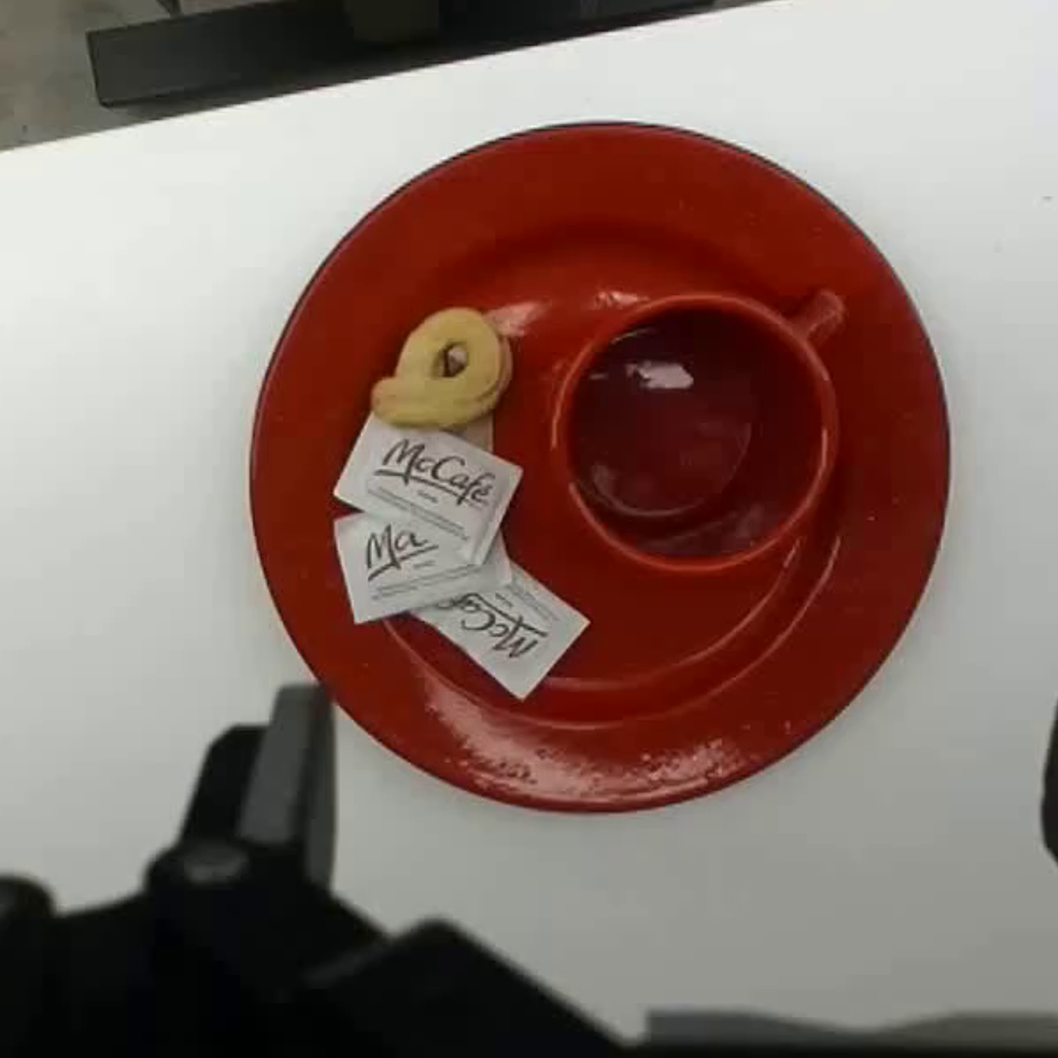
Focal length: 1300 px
Which way, left or right, would the cup travel in the picture if someone kicked it straight at the golden biscuit?
(A) left
(B) right
A
Which would you need a bigger bag to carry, the golden biscuit or the plate at x=864, y=627?
(A) the plate
(B) the golden biscuit
A
From one position equally far from both, which of the golden biscuit or the plate at x=864, y=627 would only fit entirely in the frame at a wider zoom?
(A) the golden biscuit
(B) the plate
B
If this photo were turned upside down, would the golden biscuit show up to the left or right of the cup?
(A) left
(B) right
B
Suppose a fan blew on the plate at x=864, y=627 from the side that faces the centre of the picture. Which way would it get pushed, right or left?
(A) left
(B) right
B
Where would you grab the plate at x=864, y=627, its left or right side, to pull it in toward the middle of the image?
(A) right
(B) left
B
